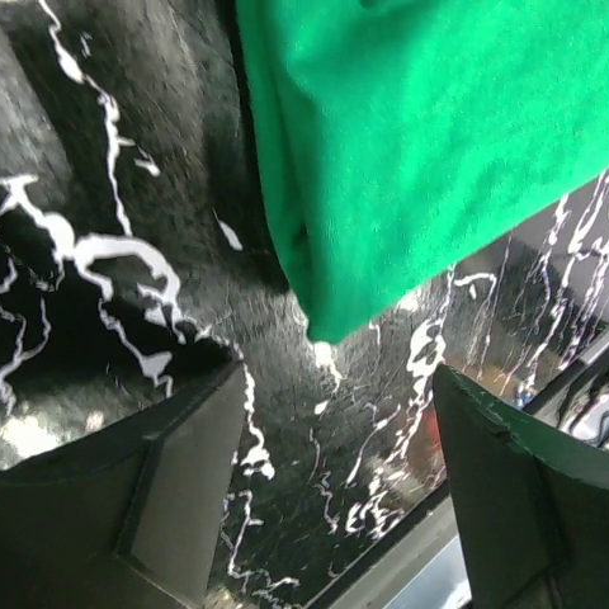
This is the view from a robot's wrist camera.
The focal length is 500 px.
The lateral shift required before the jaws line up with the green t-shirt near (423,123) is 2 centimeters to the right.
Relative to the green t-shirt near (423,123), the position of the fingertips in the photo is lower.
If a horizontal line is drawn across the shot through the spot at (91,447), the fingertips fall above it.
